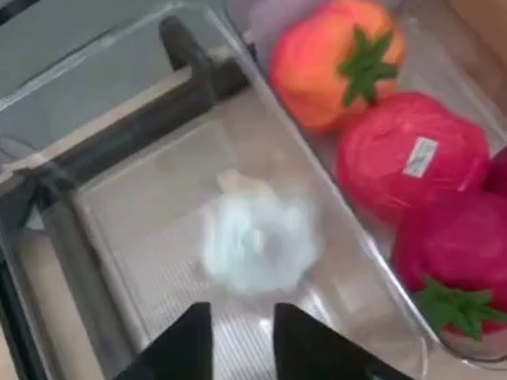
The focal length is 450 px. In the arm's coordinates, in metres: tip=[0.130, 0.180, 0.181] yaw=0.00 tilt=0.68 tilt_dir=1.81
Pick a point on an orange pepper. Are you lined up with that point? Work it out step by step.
Orange pepper: pixel (339, 53)
Where the gripper would land, going straight down: (275, 367)
Offset right in the picture ≈ 0.048 m
Offset up in the picture ≈ 0.168 m
Picture right, in the arm's axes = (cos(yaw), sin(yaw)) = (cos(0.00), sin(0.00)) = (1.000, 0.000)
Picture up, in the arm's axes = (-sin(yaw), cos(yaw)) = (0.000, 1.000)
Move = offset right × picture right + offset up × picture up = 0.048 × (1.000, 0.000) + 0.168 × (0.000, 1.000) = (0.048, 0.168) m
Target = tip + move = (0.130, 0.180) + (0.048, 0.168) = (0.178, 0.348) m
Length of the move = √(0.048² + 0.168²) = 0.175 m
Lined up (within 0.02 m)? 0.175 ≥ 0.02, so no
